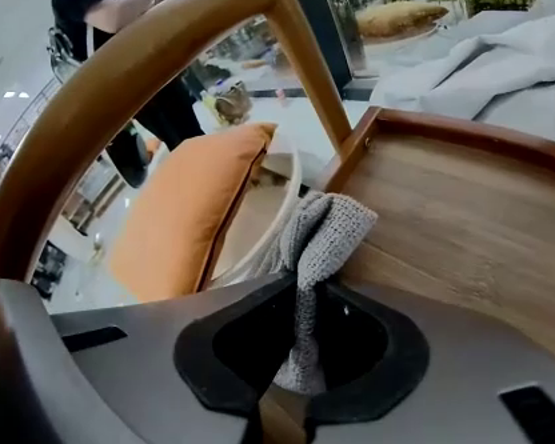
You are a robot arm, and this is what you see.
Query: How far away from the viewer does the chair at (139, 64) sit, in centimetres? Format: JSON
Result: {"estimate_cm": 4.8}
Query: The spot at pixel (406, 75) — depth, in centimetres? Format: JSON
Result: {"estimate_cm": 37.8}
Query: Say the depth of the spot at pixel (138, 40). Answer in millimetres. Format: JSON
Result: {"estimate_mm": 45}
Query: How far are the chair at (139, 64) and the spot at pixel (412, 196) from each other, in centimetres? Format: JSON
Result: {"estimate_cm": 14.3}
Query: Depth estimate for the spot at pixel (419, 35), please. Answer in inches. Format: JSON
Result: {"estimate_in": 22.2}
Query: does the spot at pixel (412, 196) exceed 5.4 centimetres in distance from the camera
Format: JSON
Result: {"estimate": true}
